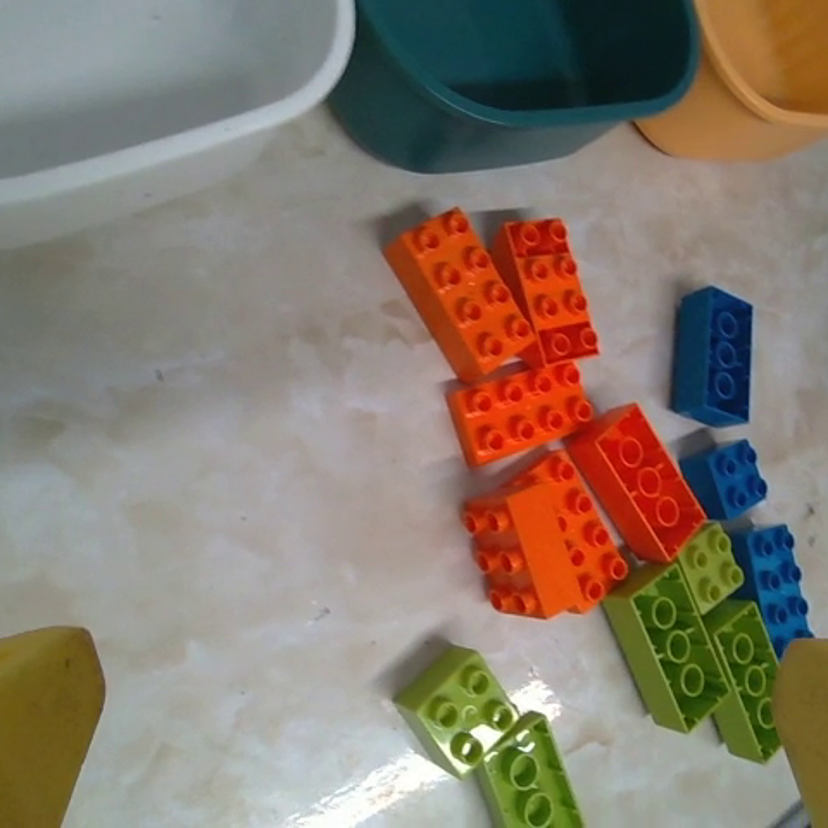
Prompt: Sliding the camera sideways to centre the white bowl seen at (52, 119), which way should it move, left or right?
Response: left

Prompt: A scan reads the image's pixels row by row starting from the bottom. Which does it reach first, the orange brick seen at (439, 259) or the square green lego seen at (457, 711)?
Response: the square green lego

